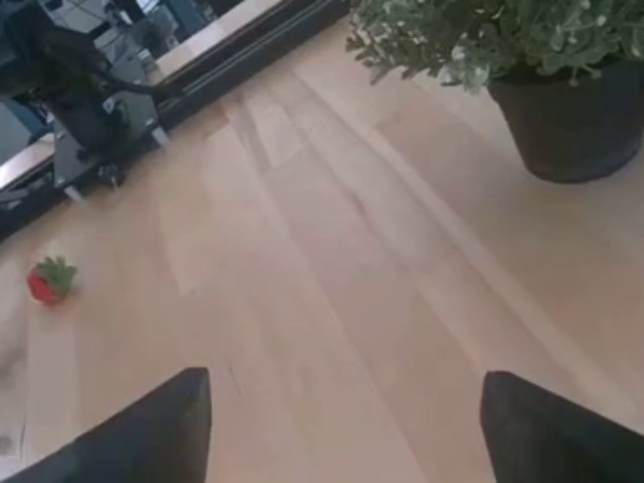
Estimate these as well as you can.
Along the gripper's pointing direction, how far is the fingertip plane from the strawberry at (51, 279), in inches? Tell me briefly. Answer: About 14.7 inches, forward only.
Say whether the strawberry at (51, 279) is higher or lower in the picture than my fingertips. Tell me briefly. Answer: In the picture, the strawberry at (51, 279) appears higher than the fingertips.
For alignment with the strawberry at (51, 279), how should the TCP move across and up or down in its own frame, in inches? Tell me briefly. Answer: Move 8.3 inches left and 3.4 inches down.
